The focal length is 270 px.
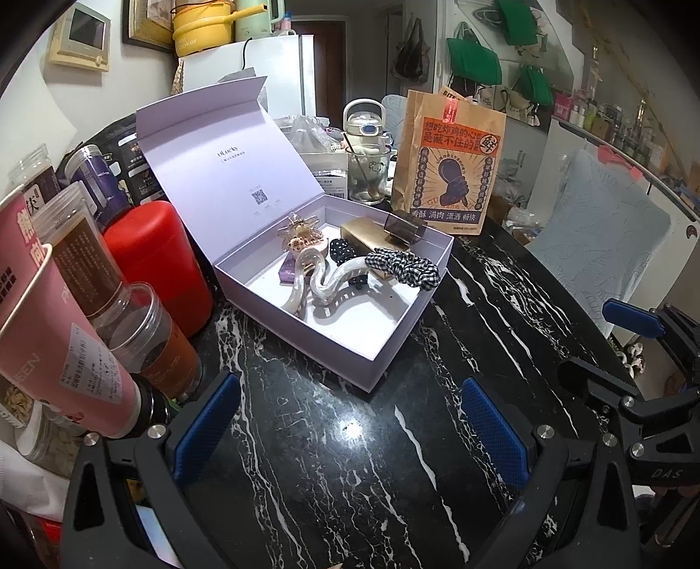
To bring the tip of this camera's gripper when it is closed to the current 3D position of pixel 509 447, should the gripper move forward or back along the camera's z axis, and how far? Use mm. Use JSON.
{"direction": "back", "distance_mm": 67}

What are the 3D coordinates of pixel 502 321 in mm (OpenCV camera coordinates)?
(202, 33, 311)

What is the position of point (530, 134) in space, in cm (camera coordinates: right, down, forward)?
(147.2, -130.9, 150.6)

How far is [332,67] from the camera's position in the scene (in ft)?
8.93

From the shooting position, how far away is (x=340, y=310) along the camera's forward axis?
32.1 cm

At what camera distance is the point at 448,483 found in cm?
18.4

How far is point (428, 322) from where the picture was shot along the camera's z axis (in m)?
0.31

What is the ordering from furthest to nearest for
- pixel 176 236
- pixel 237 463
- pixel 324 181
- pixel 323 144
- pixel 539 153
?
pixel 539 153 → pixel 323 144 → pixel 324 181 → pixel 176 236 → pixel 237 463

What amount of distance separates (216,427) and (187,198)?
30.2 cm

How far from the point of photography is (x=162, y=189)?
258 mm

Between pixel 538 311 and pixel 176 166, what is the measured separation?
0.54 metres

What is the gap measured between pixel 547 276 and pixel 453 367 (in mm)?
280

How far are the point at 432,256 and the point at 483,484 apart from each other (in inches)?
11.91

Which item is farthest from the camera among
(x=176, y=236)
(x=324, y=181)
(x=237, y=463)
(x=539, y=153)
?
(x=539, y=153)

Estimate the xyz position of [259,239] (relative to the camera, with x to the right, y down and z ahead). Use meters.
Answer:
(-0.121, -0.076, 0.341)

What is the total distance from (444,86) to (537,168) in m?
1.99

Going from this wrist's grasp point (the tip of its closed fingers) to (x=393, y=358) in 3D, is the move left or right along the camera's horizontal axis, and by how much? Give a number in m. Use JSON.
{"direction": "right", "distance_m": 0.047}

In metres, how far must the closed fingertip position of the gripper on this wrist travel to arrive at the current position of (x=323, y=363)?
0.15

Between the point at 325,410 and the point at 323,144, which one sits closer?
the point at 325,410

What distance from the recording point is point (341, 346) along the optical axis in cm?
22.4

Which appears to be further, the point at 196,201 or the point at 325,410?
the point at 196,201

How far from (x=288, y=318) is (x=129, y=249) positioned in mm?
173

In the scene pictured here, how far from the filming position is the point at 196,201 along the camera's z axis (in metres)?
0.28

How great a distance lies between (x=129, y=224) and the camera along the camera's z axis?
19.8cm

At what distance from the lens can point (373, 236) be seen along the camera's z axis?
361 mm

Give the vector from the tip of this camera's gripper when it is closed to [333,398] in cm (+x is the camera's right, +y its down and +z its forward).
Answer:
(-1.5, 6.4, 11.8)

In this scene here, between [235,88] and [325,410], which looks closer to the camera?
[325,410]
